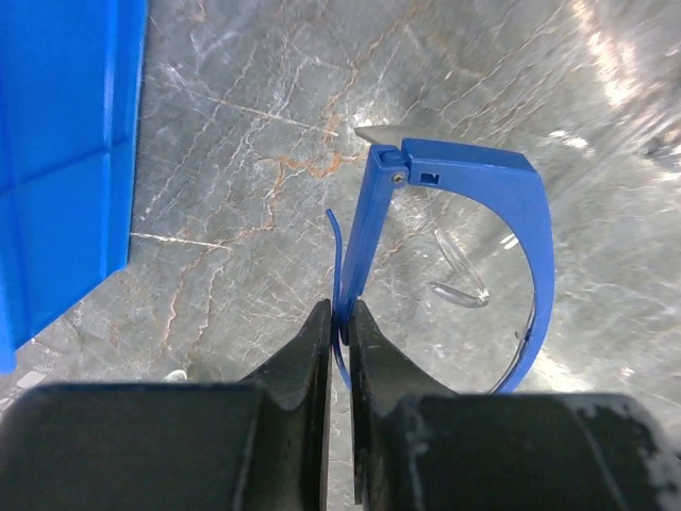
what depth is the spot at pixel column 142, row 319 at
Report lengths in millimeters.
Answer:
approximately 274 millimeters
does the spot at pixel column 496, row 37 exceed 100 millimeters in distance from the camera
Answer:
yes
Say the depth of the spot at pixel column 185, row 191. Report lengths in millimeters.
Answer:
approximately 216 millimeters
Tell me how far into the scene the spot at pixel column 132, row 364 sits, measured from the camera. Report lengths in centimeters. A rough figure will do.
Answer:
approximately 30 centimeters
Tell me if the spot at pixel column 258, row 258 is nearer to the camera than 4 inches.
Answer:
no
